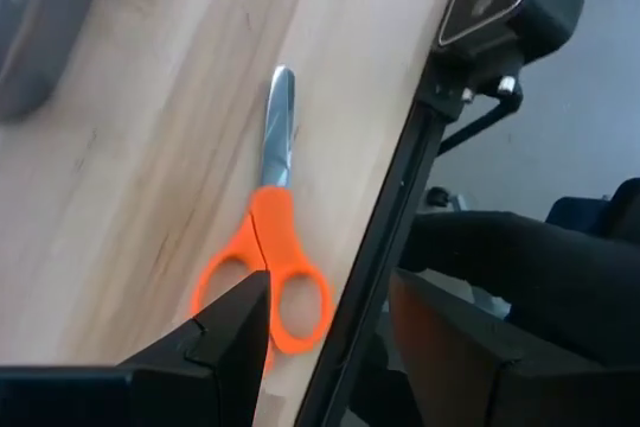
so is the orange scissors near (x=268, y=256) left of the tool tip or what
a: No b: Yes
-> b: Yes
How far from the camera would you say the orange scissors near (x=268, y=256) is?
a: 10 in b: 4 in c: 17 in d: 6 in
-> d: 6 in
